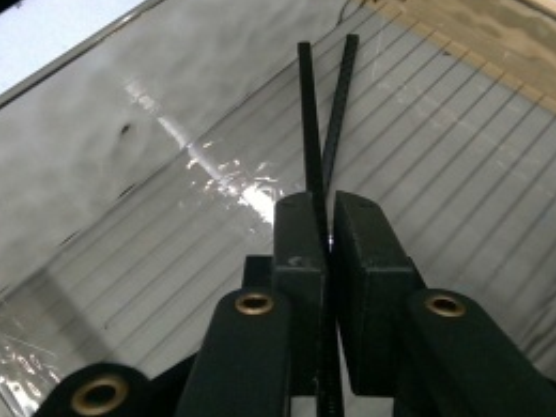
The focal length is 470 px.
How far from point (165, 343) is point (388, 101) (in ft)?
0.461

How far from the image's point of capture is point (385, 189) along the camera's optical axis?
0.193 meters

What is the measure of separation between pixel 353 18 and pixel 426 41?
0.127 feet

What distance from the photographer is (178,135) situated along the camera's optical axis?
0.197m

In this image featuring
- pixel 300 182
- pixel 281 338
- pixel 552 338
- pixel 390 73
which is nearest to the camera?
pixel 281 338

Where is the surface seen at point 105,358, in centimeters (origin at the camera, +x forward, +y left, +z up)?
(17.0, 6.3, -5.5)

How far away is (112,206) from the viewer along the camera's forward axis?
19.5 centimetres

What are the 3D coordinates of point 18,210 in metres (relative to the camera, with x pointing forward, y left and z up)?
(0.161, 0.090, -0.001)

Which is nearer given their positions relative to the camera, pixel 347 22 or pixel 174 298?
pixel 174 298

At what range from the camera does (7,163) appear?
0.145 metres

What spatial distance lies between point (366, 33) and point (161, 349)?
175 mm

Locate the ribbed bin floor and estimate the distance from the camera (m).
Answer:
(484,195), 0.190 m

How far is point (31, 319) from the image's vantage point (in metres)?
0.178

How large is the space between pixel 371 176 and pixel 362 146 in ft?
0.049

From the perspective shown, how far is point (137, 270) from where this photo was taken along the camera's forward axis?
0.601 feet

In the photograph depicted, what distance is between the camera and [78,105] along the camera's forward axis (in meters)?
0.151

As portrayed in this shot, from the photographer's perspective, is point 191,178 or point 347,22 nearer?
point 191,178

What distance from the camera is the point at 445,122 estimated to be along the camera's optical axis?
20.6 cm
